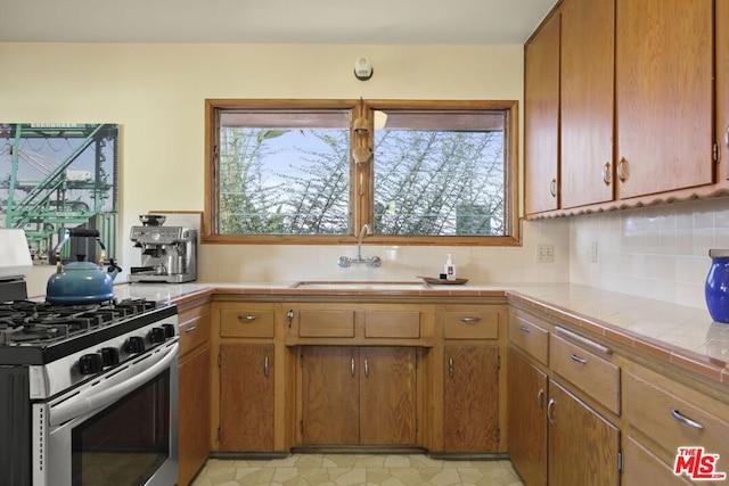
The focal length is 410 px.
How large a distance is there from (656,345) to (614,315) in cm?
41

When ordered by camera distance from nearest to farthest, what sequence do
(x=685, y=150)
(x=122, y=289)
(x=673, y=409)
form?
(x=673, y=409) → (x=685, y=150) → (x=122, y=289)

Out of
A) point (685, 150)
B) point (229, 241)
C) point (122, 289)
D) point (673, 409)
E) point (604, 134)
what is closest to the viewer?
point (673, 409)

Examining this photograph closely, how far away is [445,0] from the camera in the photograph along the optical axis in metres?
2.20

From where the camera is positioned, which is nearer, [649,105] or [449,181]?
[649,105]

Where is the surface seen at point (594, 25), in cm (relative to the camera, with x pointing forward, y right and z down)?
(177, 98, -93)

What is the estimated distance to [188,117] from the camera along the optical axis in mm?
2678

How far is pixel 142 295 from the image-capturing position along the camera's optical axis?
1873 mm

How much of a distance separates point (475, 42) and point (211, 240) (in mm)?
2122

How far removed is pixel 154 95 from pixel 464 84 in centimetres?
201

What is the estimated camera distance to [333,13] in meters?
2.32

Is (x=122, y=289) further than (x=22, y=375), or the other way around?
(x=122, y=289)

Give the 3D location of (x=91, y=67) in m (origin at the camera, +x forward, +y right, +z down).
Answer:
(2.68, -1.76, -1.13)

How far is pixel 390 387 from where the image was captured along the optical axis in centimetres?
222

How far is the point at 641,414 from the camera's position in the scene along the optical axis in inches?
41.5

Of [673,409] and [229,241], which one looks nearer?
[673,409]

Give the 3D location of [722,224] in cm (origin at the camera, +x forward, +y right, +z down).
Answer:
(150, 130, -7)

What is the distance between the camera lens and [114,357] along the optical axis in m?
1.17

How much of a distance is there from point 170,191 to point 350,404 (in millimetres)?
1748

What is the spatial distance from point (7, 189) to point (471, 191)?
9.80 ft

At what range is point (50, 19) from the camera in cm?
243

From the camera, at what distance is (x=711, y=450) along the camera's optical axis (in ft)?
2.72

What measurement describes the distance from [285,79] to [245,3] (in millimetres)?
517
